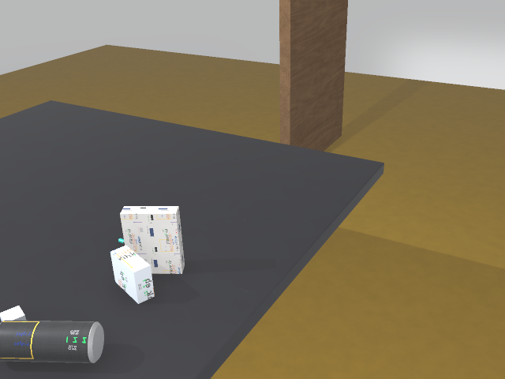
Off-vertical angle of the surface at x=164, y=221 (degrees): 0°
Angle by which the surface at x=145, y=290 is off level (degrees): 90°
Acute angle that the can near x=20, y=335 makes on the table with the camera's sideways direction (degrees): 3°
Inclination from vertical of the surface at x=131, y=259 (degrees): 90°
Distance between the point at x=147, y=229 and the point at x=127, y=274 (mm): 78 mm
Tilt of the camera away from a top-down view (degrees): 63°
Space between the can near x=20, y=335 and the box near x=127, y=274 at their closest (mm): 90 mm
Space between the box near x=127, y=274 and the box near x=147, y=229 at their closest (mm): 4 mm
